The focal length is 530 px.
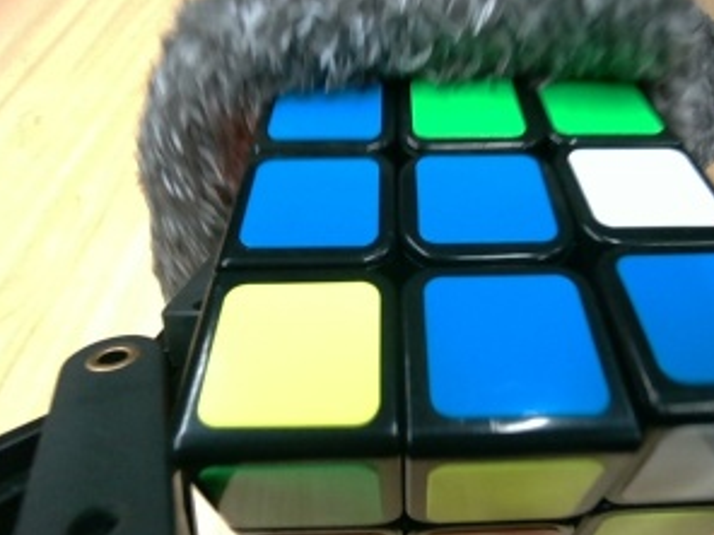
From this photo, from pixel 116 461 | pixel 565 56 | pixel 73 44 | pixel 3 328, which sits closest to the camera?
pixel 116 461

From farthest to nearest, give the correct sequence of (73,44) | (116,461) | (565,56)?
(73,44) > (565,56) > (116,461)

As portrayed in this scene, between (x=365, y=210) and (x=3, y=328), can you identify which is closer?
(x=365, y=210)

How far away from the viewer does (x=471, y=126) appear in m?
0.08

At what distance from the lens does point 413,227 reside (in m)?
0.07

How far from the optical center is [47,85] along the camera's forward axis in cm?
35.8

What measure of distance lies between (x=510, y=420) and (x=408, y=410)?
11 millimetres

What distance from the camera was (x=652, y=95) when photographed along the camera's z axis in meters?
0.09

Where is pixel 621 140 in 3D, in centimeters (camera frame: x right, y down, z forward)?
(4.2, -2.0, 7.9)

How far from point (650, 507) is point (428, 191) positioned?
0.05 meters

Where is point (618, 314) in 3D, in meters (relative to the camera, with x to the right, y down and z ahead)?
(0.031, 0.006, 0.059)

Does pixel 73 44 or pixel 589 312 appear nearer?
pixel 589 312

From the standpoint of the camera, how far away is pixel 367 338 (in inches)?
2.43

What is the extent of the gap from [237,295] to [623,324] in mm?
47

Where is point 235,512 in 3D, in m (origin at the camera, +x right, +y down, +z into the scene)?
(-0.015, 0.030, 0.067)

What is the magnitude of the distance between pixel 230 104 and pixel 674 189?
7.2cm

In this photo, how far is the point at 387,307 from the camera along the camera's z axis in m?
0.06

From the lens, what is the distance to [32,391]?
0.23 meters

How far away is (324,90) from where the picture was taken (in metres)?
0.09

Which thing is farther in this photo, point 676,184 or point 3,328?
point 3,328

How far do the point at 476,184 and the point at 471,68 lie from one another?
25 mm

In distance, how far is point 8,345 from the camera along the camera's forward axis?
0.795 feet

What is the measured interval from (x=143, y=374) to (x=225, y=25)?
0.186ft
